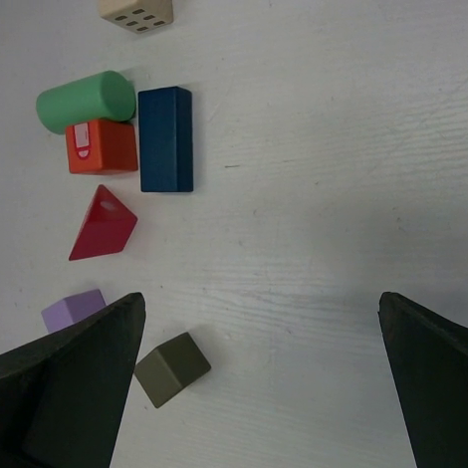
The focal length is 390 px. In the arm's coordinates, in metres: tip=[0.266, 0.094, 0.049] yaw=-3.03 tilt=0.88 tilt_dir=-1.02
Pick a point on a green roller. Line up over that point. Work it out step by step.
Green roller: at (104, 95)
Where the gripper would land: (320, 268)
Offset right in the picture ≈ -0.120 m
Offset up in the picture ≈ 0.096 m
Picture right, in the arm's axes = (cos(yaw), sin(yaw)) = (cos(-3.03), sin(-3.03)) = (-0.994, -0.111)
Picture up, in the arm's axes = (-sin(yaw), cos(yaw)) = (0.111, -0.994)
Move = offset right × picture right + offset up × picture up = -0.120 × (-0.994, -0.111) + 0.096 × (0.111, -0.994) = (0.130, -0.082) m
New position = tip + move = (0.266, 0.094) + (0.130, -0.082) = (0.396, 0.012) m
Distance to move = √(0.130² + (-0.082)²) = 0.154 m
Lined up already (within 0.02 m)? 0.154 ≥ 0.02, so no
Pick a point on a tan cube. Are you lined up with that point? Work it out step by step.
Tan cube: at (136, 15)
Where the gripper would land: (320, 268)
Offset right in the picture ≈ -0.100 m
Offset up in the picture ≈ 0.138 m
Picture right, in the arm's axes = (cos(yaw), sin(yaw)) = (cos(-3.03), sin(-3.03)) = (-0.994, -0.111)
Picture up, in the arm's axes = (-sin(yaw), cos(yaw)) = (0.111, -0.994)
Move = offset right × picture right + offset up × picture up = -0.100 × (-0.994, -0.111) + 0.138 × (0.111, -0.994) = (0.115, -0.126) m
New position = tip + move = (0.266, 0.094) + (0.115, -0.126) = (0.381, -0.032) m
Distance to move = √(0.115² + (-0.126)²) = 0.171 m
Lined up (within 0.02 m)? 0.171 ≥ 0.02, so no
